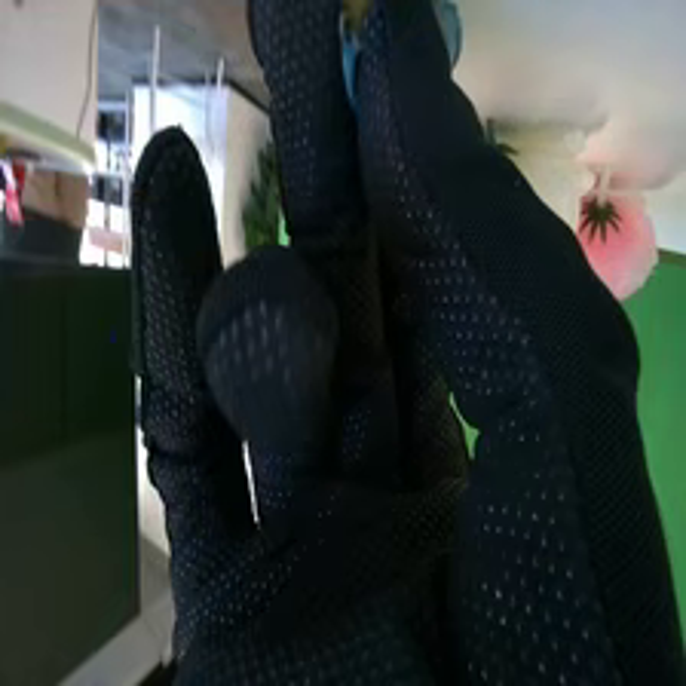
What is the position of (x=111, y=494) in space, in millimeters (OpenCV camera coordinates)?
(-373, 138, 545)

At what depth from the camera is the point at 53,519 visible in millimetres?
482

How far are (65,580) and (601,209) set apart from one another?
67.6 cm

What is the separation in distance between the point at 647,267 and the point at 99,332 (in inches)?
24.49

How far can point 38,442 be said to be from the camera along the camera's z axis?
0.461m

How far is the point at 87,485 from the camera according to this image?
1.688 feet

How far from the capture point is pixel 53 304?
1.532 ft

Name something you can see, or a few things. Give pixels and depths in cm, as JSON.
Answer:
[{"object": "pink flower", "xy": [617, 252], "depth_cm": 17.6}]

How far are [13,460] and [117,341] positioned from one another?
145 millimetres

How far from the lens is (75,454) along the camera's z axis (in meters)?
0.498

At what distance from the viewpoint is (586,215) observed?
18.4 centimetres

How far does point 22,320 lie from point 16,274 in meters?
0.033

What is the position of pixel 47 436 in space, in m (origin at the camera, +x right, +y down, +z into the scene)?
(-0.409, 0.074, 0.469)

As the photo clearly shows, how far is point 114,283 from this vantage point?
52.6 centimetres

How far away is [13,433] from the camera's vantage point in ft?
1.444
